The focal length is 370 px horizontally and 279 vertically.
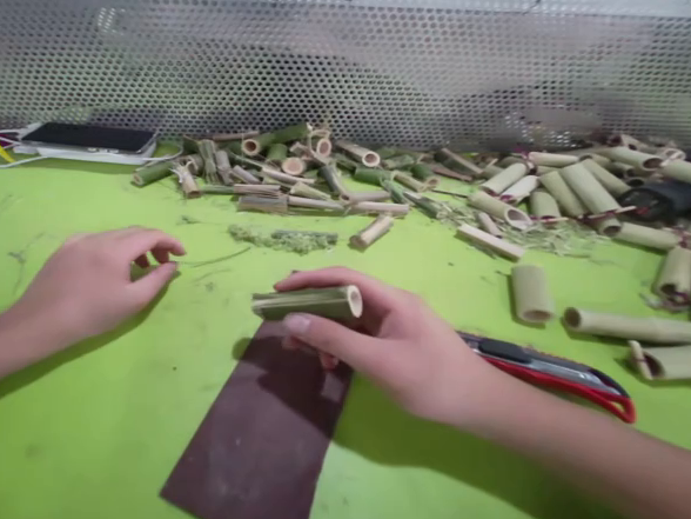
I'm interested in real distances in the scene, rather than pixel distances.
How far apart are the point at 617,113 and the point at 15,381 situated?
0.97m

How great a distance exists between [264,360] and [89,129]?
0.48 metres

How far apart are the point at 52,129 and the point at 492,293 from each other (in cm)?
61.4

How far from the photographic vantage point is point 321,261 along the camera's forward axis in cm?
38.3

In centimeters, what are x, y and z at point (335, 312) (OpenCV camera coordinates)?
(-0.8, 4.0, 23.6)

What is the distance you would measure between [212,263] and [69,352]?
0.15 meters

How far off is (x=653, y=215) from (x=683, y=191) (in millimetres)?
41

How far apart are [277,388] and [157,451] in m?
0.08

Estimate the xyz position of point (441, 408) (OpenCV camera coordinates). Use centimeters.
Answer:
(4.3, 9.5, 22.1)

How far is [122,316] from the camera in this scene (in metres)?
0.25

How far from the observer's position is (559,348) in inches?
14.19

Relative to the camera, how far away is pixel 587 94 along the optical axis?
731mm

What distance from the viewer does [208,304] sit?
1.028ft

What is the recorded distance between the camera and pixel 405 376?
8.47 inches

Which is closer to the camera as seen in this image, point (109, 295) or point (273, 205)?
point (109, 295)

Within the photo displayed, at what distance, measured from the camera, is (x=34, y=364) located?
8.74 inches

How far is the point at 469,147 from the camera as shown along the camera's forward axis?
653mm

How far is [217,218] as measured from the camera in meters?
0.40

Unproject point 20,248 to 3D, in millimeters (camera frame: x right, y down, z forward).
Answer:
(-317, -9, 310)
